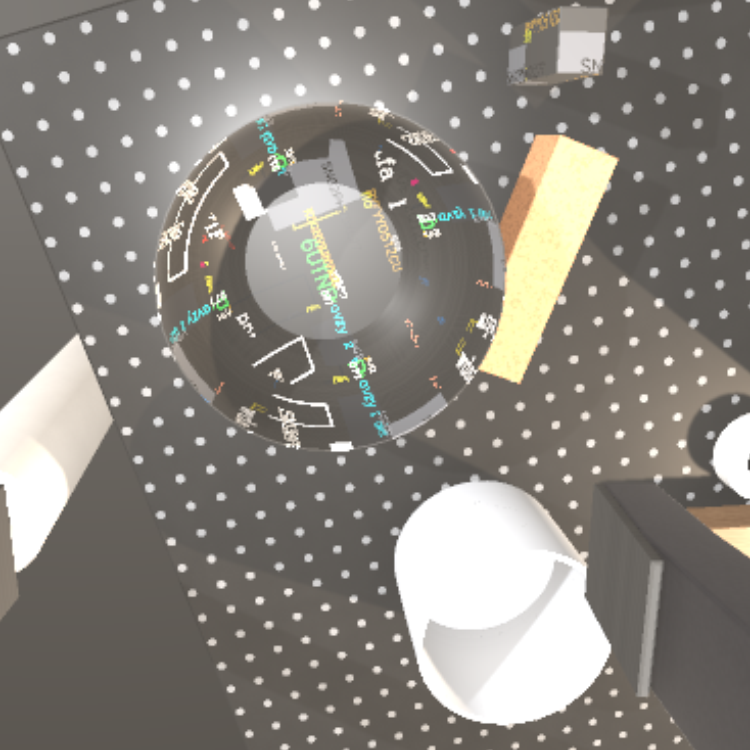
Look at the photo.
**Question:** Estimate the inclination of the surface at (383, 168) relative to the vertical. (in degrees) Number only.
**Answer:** 44

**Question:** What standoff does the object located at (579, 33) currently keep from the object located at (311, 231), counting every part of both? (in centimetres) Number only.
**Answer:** 6.8

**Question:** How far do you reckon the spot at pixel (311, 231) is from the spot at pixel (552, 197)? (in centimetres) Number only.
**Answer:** 16.0

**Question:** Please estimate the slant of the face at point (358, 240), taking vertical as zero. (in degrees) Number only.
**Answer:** 90

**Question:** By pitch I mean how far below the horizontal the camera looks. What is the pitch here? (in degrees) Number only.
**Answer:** 72

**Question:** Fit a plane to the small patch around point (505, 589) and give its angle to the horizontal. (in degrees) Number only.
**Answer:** 0

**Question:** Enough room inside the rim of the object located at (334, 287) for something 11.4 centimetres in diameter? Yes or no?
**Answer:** Yes.

